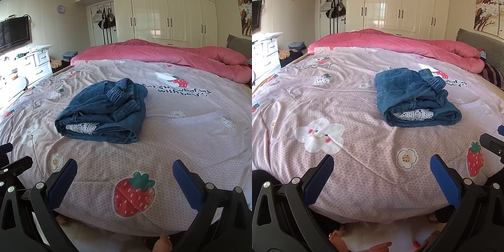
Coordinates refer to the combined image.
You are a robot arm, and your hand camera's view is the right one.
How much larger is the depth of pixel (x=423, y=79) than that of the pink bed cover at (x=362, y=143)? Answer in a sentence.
Taking the pink bed cover at (x=362, y=143) as the reference, pixel (x=423, y=79) is farther away by 2.5 inches.
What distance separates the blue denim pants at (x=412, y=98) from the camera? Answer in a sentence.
The z-distance from the camera to the blue denim pants at (x=412, y=98) is 7.7 inches.
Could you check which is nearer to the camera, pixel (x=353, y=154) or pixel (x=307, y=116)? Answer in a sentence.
Of pixel (x=353, y=154) and pixel (x=307, y=116), the lower depth value goes to pixel (x=353, y=154).
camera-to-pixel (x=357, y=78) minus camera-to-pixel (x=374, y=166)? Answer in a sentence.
Pixel (x=357, y=78) is more remote from the camera than pixel (x=374, y=166) by 7.5 inches.
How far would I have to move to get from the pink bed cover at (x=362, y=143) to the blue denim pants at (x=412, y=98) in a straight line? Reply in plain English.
Straight-line distance, the pink bed cover at (x=362, y=143) to the blue denim pants at (x=412, y=98): 4.5 inches.
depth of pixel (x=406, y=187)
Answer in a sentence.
The distance from the camera to pixel (x=406, y=187) comes out to 6.0 inches.
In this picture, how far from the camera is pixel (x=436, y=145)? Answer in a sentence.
The camera is separated from pixel (x=436, y=145) by 7.4 inches.
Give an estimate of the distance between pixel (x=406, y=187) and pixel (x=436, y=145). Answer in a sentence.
Measured in 3D, the distance from pixel (x=406, y=187) to pixel (x=436, y=145) is 3.5 inches.
